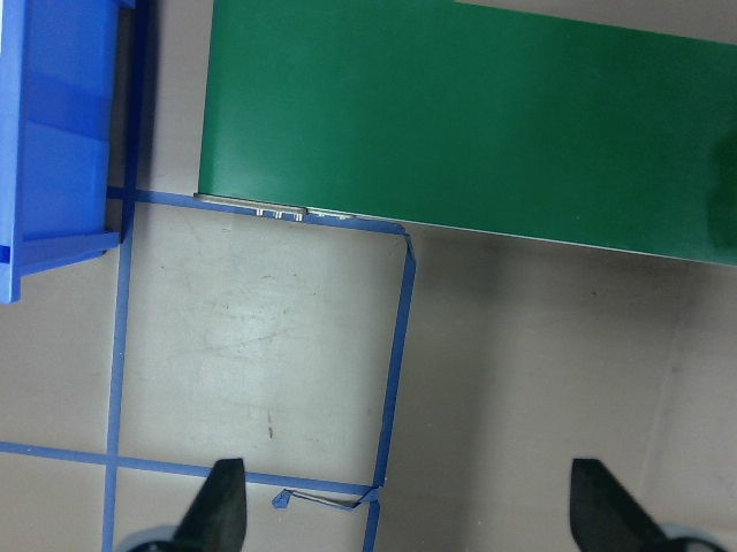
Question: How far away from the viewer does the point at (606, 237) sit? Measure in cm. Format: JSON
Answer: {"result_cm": 38.2}

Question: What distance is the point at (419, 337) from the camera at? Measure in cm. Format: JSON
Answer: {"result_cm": 46.4}

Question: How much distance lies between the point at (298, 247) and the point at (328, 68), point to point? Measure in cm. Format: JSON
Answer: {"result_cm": 15.1}

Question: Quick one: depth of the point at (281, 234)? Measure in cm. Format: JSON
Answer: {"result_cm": 44.9}

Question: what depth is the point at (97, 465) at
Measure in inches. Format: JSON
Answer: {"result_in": 18.9}

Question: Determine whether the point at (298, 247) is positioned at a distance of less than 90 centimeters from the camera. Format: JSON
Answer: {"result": true}

